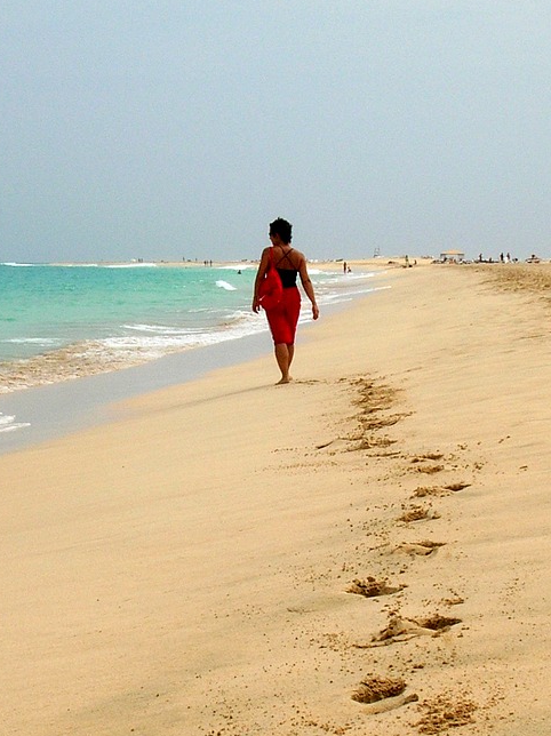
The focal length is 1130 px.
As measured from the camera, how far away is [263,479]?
6096 mm

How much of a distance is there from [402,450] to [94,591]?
2.29m

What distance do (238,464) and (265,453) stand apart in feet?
1.02

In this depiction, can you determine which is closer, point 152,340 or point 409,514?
point 409,514

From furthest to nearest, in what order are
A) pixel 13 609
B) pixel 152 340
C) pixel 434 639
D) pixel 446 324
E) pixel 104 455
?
pixel 152 340 → pixel 446 324 → pixel 104 455 → pixel 13 609 → pixel 434 639

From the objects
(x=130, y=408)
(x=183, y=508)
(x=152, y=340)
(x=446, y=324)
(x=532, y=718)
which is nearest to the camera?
(x=532, y=718)

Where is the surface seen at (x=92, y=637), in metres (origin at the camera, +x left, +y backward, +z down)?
(0.64, -3.84, 0.93)

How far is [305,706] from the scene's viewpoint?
9.57ft

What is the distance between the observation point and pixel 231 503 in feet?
18.4

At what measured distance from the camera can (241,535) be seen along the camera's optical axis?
489 centimetres

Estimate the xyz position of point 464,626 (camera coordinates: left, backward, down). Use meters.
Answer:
(-0.55, -3.28, 0.75)

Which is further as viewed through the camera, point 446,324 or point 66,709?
point 446,324

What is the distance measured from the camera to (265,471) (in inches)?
249

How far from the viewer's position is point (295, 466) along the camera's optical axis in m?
6.32

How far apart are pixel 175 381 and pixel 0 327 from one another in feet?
49.0

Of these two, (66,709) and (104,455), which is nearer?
(66,709)

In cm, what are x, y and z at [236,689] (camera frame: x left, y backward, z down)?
(11, -312, 90)

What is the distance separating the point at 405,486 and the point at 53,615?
182 centimetres

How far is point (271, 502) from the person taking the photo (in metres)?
5.45

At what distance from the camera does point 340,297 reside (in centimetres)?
3841

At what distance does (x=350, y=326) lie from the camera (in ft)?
68.0

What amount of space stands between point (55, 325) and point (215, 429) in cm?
2117

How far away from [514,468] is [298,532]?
1.07 metres
